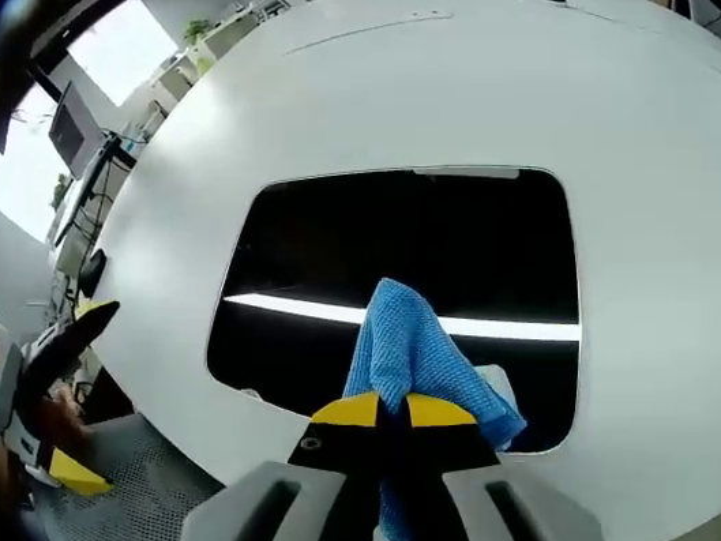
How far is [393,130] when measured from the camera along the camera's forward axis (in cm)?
20.6

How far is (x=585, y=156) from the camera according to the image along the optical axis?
0.14m

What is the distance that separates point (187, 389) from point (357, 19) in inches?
24.25

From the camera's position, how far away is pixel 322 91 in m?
0.28

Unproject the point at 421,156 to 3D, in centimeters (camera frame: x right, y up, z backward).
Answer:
(4.2, 7.9, -18.4)

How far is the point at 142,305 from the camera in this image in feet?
0.82

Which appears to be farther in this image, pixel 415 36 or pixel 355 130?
pixel 415 36

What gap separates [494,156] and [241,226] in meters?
0.20

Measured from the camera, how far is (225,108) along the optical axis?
15.04 inches

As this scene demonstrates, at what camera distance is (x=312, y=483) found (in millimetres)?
55

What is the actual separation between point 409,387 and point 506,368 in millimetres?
49

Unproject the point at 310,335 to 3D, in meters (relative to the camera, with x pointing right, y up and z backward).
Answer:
(-0.029, -0.037, -0.158)

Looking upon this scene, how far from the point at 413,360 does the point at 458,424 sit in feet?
0.11

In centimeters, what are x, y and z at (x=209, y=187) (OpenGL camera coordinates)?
(-16.9, 9.1, -27.9)

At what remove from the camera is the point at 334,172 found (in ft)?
0.68

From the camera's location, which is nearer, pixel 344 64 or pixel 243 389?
pixel 243 389

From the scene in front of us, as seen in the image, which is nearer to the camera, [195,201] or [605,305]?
[605,305]

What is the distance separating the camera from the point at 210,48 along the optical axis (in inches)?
93.14

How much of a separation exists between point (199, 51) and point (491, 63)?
158.66 inches

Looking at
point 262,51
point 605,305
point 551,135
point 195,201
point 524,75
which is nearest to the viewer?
point 605,305

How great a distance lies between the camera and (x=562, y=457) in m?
0.09

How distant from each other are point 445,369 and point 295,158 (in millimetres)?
211

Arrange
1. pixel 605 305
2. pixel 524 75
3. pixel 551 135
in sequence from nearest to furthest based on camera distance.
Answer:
pixel 605 305 → pixel 551 135 → pixel 524 75
